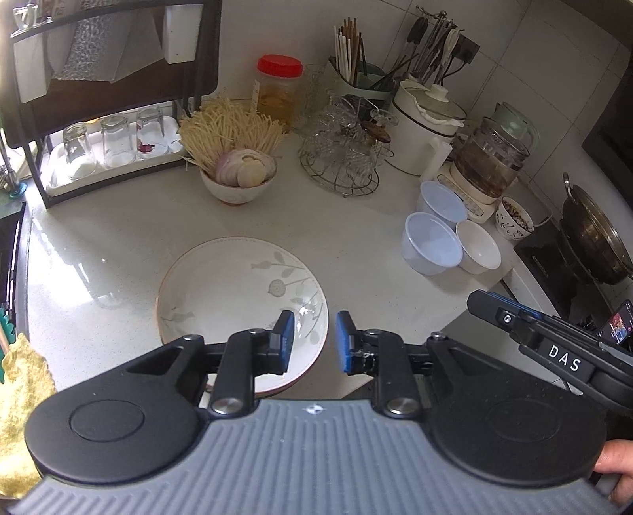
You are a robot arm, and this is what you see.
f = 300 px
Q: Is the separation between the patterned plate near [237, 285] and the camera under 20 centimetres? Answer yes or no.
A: no
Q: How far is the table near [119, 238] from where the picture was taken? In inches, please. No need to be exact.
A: 14
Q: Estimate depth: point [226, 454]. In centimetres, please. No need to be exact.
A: 4
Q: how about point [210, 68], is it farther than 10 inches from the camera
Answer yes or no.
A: yes
